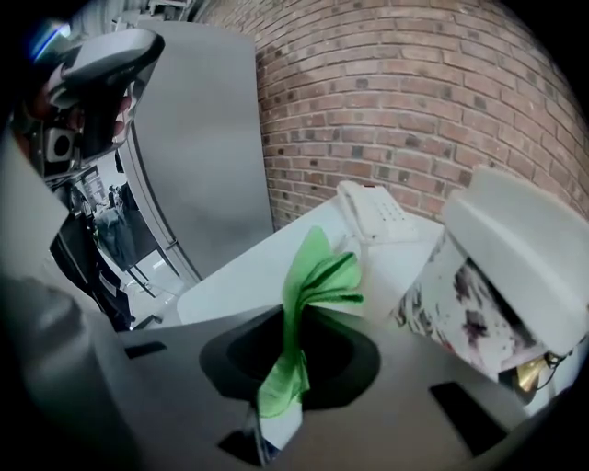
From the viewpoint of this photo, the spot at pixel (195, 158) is 39.3 centimeters away.
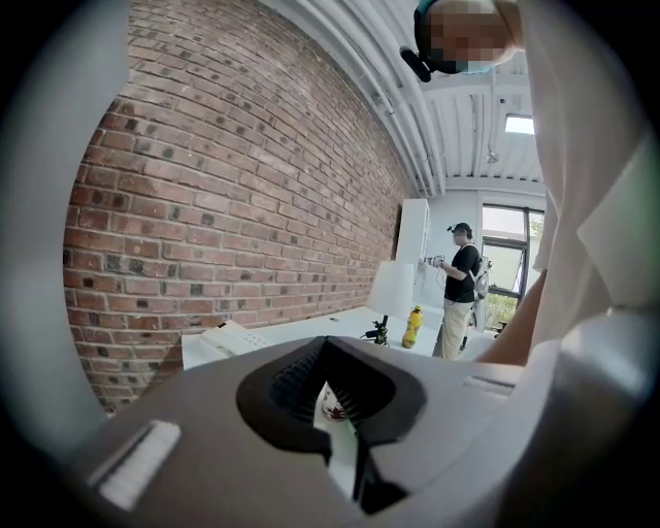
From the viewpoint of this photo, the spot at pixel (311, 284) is 84.3 centimeters away.
